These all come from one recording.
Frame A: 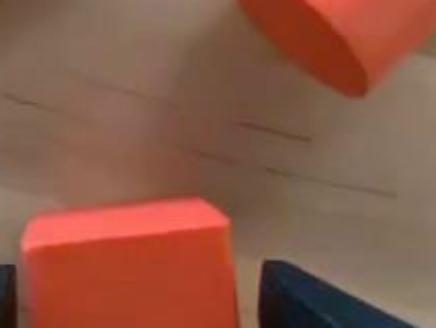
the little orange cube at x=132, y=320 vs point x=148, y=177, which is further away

point x=148, y=177

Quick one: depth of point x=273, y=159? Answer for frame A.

124 mm

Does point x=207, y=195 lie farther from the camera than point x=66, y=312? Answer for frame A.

yes

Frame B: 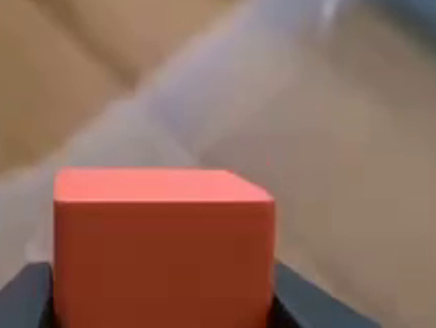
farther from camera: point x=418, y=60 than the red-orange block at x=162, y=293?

yes

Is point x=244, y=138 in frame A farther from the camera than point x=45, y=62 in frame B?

no

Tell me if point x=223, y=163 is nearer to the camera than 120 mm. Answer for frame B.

no

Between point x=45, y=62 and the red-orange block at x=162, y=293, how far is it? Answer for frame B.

225 mm

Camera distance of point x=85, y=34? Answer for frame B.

295 mm

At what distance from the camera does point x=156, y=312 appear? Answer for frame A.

94 mm

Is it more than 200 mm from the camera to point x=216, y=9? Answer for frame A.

no

